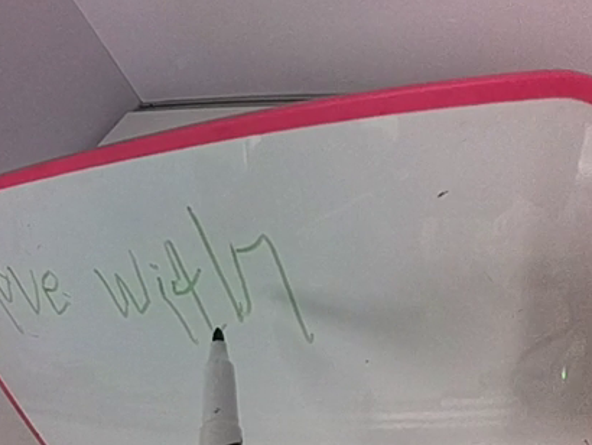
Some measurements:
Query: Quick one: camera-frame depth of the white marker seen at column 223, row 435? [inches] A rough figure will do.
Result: about 4 inches
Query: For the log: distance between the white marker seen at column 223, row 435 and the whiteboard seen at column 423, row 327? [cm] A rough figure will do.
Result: about 7 centimeters
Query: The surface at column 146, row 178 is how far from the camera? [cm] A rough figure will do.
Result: about 15 centimeters
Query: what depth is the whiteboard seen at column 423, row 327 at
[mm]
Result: about 138 millimeters
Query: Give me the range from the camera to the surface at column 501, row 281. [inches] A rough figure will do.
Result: about 5 inches
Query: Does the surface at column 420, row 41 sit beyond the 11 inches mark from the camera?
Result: yes
